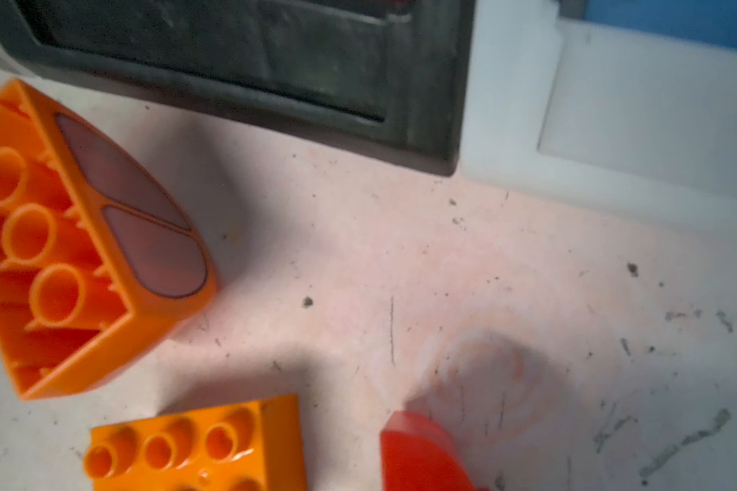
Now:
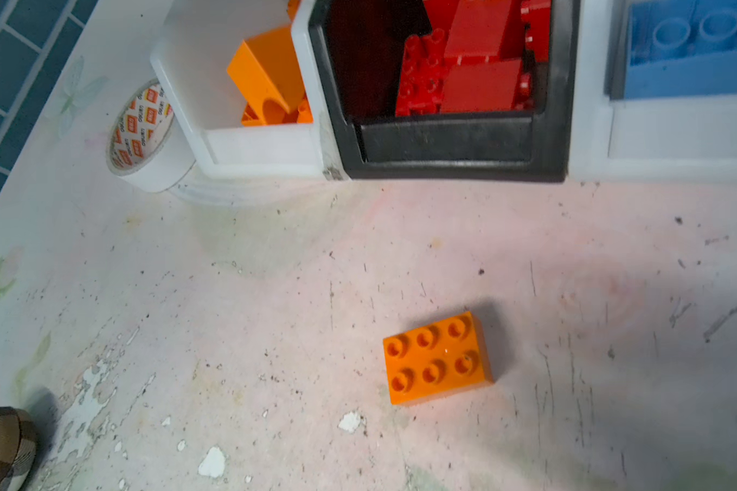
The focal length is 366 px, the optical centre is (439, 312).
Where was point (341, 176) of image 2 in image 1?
[9, 64]
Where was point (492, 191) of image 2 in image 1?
[344, 152]
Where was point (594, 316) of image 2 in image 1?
[480, 413]
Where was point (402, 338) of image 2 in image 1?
[124, 438]
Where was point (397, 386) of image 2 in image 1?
out of view
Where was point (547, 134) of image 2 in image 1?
[417, 67]
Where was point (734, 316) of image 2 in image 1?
[687, 448]
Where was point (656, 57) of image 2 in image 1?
out of view
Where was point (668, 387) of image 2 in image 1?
out of view
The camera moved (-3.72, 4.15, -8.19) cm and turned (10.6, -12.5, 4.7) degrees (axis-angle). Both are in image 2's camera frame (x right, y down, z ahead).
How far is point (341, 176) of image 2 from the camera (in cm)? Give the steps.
Match in image 1: (9, 64)
Lens distortion: small, but non-square pixels can throw off triangulation
Depth by eye ≈ 21.1 cm
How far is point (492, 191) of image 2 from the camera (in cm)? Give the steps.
Match in image 1: (344, 152)
Lens distortion: small, but non-square pixels can throw off triangulation
Depth by eye ≈ 21.0 cm
